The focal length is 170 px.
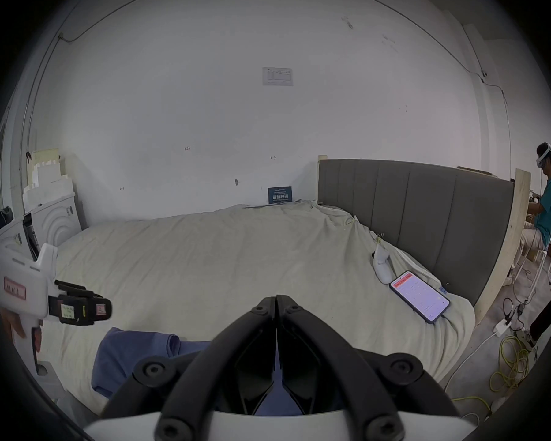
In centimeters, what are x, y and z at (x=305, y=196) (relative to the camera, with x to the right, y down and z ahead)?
(22.7, -18.7, 131.6)

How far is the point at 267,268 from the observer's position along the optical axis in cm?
49.4

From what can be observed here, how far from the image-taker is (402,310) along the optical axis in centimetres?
28.4

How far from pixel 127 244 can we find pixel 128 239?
0.066 metres

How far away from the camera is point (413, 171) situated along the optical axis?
1.278 ft

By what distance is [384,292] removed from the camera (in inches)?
13.77

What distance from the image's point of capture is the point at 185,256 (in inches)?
22.26

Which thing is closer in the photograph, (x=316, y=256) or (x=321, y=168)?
(x=316, y=256)

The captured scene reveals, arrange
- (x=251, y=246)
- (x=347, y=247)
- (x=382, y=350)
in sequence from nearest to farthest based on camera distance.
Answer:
1. (x=382, y=350)
2. (x=347, y=247)
3. (x=251, y=246)

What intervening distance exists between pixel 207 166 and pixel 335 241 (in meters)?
0.987

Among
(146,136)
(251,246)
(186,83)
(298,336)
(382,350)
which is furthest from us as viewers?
(146,136)

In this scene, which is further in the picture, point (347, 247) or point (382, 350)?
point (347, 247)

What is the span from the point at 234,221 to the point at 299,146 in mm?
737

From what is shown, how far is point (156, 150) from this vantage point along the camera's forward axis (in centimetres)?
102.1

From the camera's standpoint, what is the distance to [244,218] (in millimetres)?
925

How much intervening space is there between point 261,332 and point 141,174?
1469 millimetres

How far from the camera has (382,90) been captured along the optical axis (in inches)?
43.49

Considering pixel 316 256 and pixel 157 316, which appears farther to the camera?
pixel 316 256

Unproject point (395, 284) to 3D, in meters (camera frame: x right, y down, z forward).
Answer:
(0.311, 0.164, 0.360)

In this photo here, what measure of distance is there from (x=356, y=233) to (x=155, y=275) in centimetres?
71.6

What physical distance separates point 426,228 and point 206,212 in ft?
4.174

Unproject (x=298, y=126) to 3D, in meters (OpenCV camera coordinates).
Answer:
(0.163, -0.685, 1.142)

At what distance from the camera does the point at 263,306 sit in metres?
0.091
